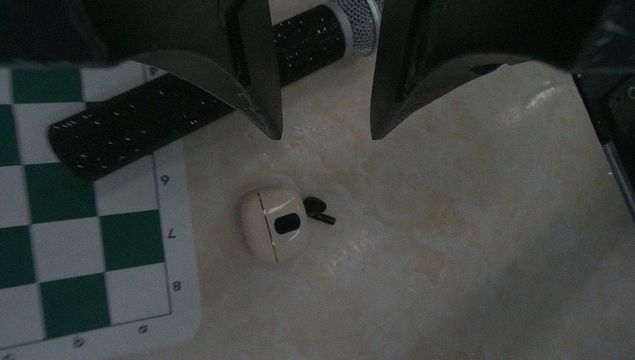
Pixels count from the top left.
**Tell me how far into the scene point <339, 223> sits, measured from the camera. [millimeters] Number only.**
262

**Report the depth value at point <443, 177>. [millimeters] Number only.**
290

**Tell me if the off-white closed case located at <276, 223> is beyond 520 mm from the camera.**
no

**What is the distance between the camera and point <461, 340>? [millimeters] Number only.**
301

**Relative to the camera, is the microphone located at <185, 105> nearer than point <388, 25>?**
no

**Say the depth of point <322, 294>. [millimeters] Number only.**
259

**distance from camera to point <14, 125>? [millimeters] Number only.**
196

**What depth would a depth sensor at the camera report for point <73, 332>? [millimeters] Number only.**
208

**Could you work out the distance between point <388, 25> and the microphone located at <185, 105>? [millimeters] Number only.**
137

